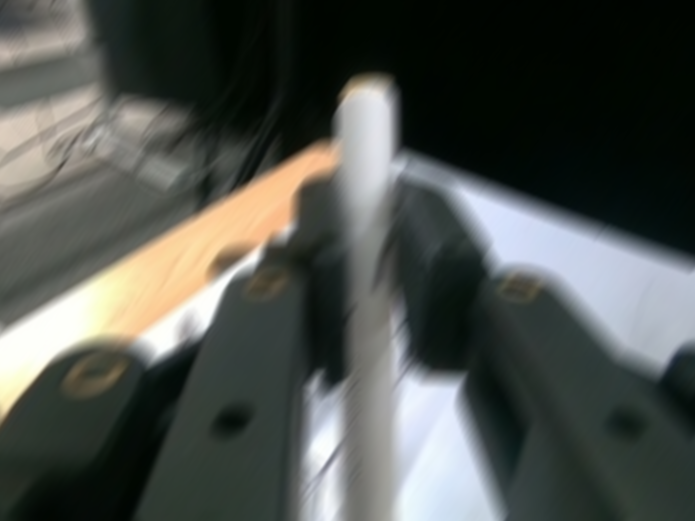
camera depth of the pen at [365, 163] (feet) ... 0.3
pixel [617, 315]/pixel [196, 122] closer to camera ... pixel [617, 315]
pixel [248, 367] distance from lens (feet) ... 0.2
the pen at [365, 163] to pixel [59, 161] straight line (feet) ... 6.3
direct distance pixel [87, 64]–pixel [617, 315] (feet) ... 5.5
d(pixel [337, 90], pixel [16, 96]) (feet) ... 3.2
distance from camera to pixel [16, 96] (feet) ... 4.5
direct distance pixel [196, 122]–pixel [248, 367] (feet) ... 6.7
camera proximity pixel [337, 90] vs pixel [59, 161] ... pixel [337, 90]
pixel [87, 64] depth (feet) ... 4.9
